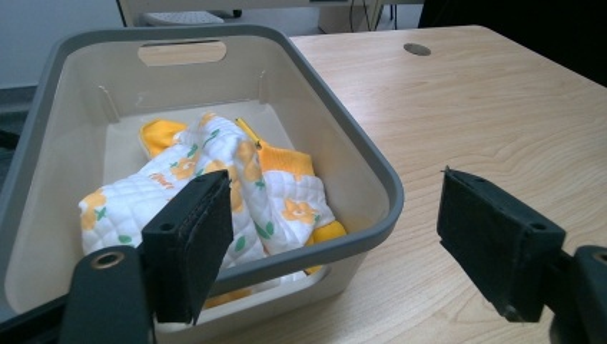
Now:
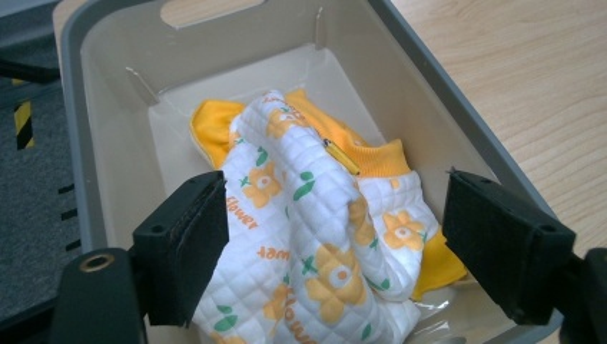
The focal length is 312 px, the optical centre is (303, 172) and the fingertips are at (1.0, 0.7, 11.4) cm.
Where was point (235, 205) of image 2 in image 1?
[160, 177]
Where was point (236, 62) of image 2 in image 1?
[193, 103]
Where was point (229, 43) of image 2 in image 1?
[189, 86]
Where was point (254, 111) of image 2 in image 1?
[195, 123]
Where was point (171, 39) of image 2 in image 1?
[142, 73]
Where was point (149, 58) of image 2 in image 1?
[121, 84]
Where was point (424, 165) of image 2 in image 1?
[329, 177]
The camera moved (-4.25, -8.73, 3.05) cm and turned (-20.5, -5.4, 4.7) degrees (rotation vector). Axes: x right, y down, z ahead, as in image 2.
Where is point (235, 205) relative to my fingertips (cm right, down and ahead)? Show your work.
Match in image 1: (160, 177)
Lens distortion: small
Without the rotation = (160, 177) rotated by (20.5, 5.4, -4.7) degrees = (184, 74)
Shift in y = 74 - 205 = -131 px
Pixels from centre = 74 - 172 = -98 px
Depth = (focal length * move down - pixels from centre * move ahead) / shift = (312 * (-8.73) - (-98) * 3.05) / (-131) = (-2723.76 - (-298.9)) / (-131) = -2424.86 / (-131) = 18.5 cm
Right of the camera = (x - centre x) * depth / focal length = (235 - 303) * 18.5 / 312 = -4.0 cm
Down from the camera = (y - centre y) * depth / focal length = (205 - 172) * 18.5 / 312 = 2.0 cm
From the fingertips = (right, down, depth) - fingertips = (-4.0, 2.0, 18.5) - (1.0, 0.7, 11.4) = (-5.0, 1.3, 7.1) cm
Between the fingers? no
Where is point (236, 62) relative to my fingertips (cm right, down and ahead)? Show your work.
Match in image 1: (193, 103)
Lens distortion: small
Without the rotation = (193, 103) rotated by (20.5, 5.4, -4.7) degrees = (200, -16)
Shift in y = -16 - 62 = -78 px
Pixels from centre = -16 - 172 = -188 px
Depth = (focal length * move down - pixels from centre * move ahead) / shift = (312 * (-8.73) - (-188) * 3.05) / (-78) = (-2723.76 - (-573.4)) / (-78) = -2150.36 / (-78) = 27.6 cm
Right of the camera = (x - centre x) * depth / focal length = (236 - 303) * 27.6 / 312 = -5.9 cm
Down from the camera = (y - centre y) * depth / focal length = (62 - 172) * 27.6 / 312 = -9.7 cm
From the fingertips = (right, down, depth) - fingertips = (-5.9, -9.7, 27.6) - (1.0, 0.7, 11.4) = (-6.9, -10.4, 16.2) cm
Between the fingers? no
